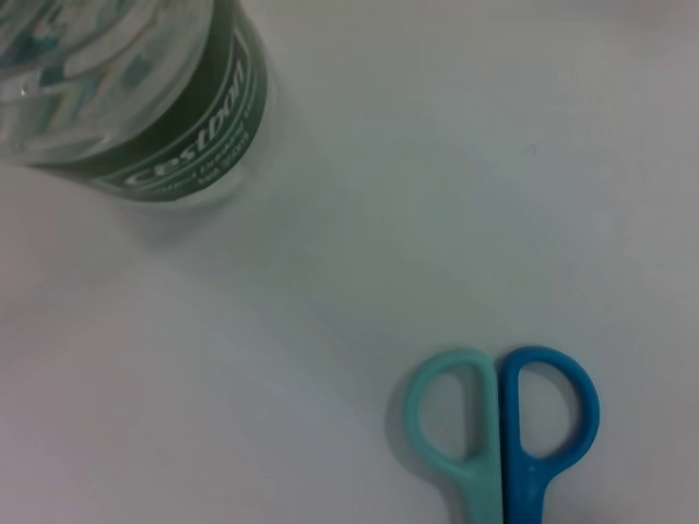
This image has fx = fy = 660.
Can you tell how far point (564,405) is from the camera (centimetres)? Round it. Don't use digits.
Eighteen centimetres
Can you tell how far point (399,178) is from the camera (centimetres)? Round it. Don't use digits.
Nineteen centimetres
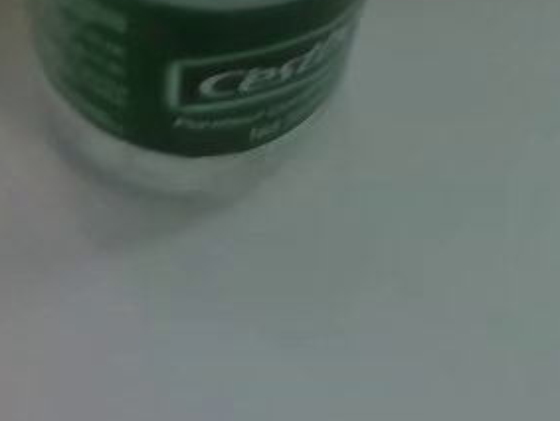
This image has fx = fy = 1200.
Can you tell how far point (240,91) is from the camera (centimetres)? Round it. Don't use digits.
Nineteen centimetres
Can you tell how far point (406,129) is from the camera (centimetres)? Round it. Don't use digits.
Twenty-five centimetres
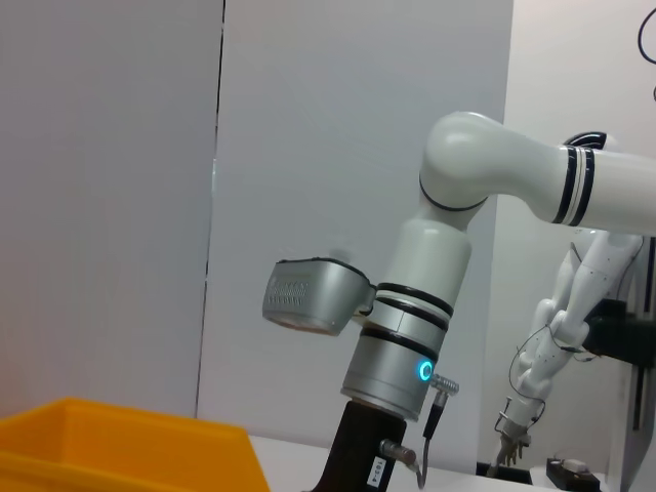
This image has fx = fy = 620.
Can you tell how far point (208,113) is from the camera (centimetres)? Round it. Don't use digits.
Eighty-seven centimetres
Can you tell how far point (164,54) is from the camera (centimetres)? Round it. Don't use digits.
Seventy-five centimetres
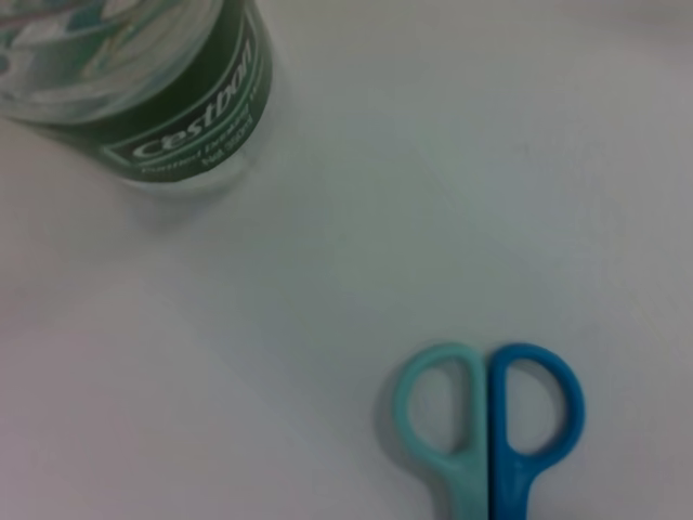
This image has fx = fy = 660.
Can you tell how far point (437,151) is from the camera (centimetres)? Round it. Don't use digits.
Nineteen centimetres
Can you tell how far point (289,218) is from the camera (centimetres)? Round it. Don't use digits.
Nineteen centimetres
